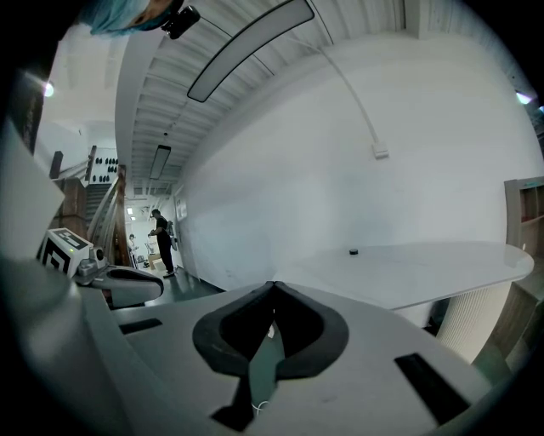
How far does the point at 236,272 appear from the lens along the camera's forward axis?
147.4cm

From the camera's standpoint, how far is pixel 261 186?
115.9cm

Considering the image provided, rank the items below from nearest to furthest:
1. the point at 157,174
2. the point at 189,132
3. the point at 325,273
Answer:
the point at 325,273
the point at 189,132
the point at 157,174

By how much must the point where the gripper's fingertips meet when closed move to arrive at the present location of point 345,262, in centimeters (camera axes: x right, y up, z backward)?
(36.4, -17.3, -45.8)

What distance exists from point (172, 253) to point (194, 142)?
3756 millimetres

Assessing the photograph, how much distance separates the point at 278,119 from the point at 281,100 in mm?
213

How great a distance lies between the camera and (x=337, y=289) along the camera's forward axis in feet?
1.221

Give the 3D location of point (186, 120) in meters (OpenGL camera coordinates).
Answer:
(-1.243, 1.382, -1.372)

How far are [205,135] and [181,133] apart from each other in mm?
403

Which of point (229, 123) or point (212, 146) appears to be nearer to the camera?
point (229, 123)

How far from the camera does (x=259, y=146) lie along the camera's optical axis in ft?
3.747

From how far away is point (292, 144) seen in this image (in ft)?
3.093

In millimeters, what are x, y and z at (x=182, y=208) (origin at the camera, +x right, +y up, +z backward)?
(-2095, 199, -2594)

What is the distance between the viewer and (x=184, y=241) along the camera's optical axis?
263.6 cm

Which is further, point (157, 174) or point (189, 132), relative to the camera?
point (157, 174)

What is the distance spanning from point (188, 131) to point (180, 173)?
142.5 cm

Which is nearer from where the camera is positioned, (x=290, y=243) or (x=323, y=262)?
(x=323, y=262)

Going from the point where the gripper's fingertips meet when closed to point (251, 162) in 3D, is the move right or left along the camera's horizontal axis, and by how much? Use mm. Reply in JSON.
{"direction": "left", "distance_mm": 214}

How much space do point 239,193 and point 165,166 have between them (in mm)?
2581

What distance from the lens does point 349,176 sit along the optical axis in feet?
2.388

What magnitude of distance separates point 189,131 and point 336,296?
2570mm

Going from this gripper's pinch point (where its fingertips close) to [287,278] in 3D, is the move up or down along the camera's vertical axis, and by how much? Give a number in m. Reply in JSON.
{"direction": "down", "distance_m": 0.219}

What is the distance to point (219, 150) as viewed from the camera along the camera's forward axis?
155.5 cm

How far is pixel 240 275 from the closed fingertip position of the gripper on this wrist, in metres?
1.537

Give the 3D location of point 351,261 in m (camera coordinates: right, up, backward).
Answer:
(0.393, -0.222, -0.568)

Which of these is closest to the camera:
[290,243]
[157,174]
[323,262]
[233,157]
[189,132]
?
[323,262]

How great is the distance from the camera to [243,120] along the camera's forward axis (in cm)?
126.8
